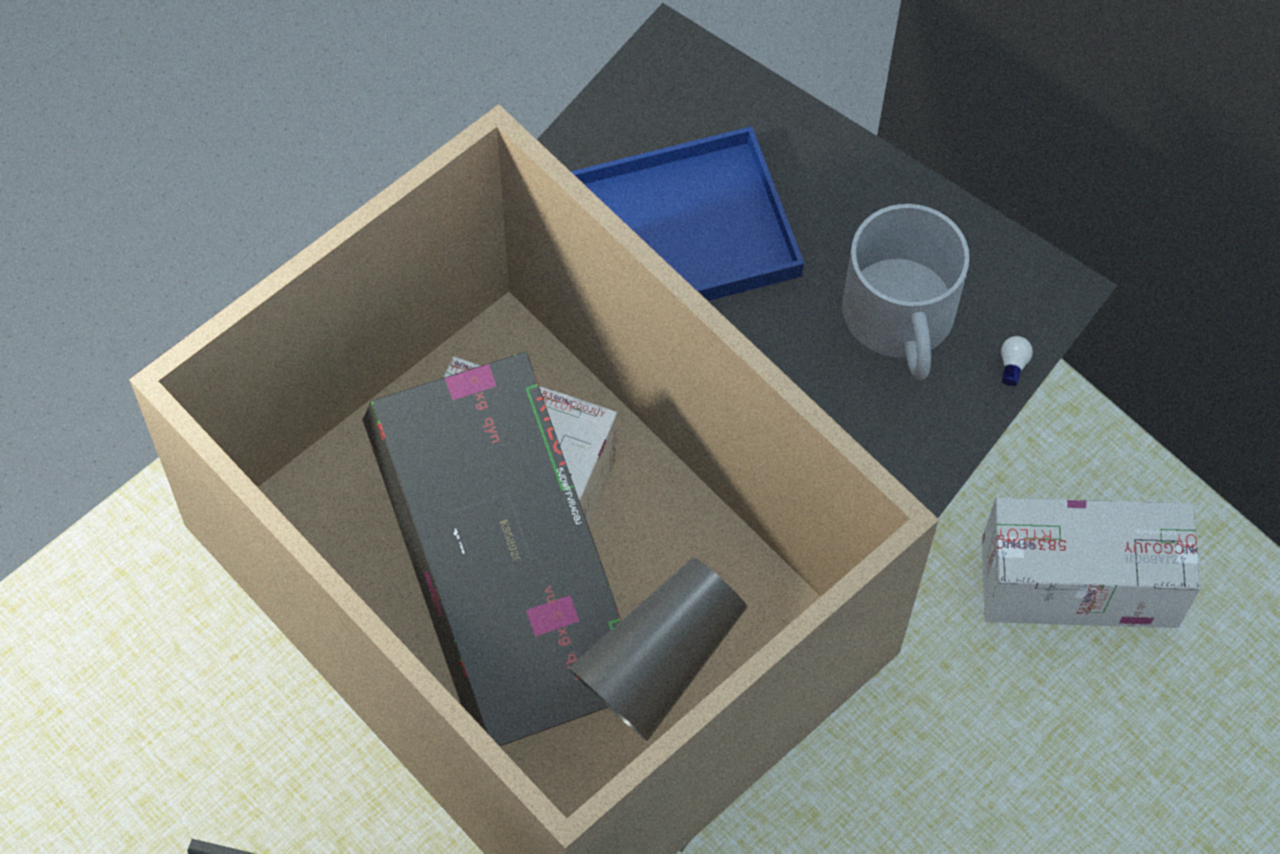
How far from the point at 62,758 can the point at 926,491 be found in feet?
2.019

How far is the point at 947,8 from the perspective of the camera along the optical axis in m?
2.142

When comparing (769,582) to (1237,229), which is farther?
(1237,229)

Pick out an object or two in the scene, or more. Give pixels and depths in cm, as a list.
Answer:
- box (496, 543): 158.4 cm
- bulb (1015, 359): 175.8 cm

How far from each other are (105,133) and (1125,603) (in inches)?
54.26

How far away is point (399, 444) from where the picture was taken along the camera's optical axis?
1.583m

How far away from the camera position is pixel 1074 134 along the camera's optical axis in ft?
6.946

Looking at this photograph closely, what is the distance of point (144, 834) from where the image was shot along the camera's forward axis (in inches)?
63.63

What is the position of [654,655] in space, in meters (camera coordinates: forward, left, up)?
(1.522, -0.009, -0.141)

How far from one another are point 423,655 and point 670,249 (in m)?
0.360

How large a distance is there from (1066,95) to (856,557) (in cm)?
65.3

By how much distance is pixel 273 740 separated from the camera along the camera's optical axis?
1.646 m

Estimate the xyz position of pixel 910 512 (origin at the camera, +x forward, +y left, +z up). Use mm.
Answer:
(1483, -162, -51)

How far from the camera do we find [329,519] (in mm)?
1714

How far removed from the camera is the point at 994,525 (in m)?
1.654

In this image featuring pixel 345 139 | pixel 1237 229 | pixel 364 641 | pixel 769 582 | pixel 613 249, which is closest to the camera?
pixel 364 641

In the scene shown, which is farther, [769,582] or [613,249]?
[769,582]

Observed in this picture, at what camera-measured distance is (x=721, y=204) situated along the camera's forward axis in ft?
6.005
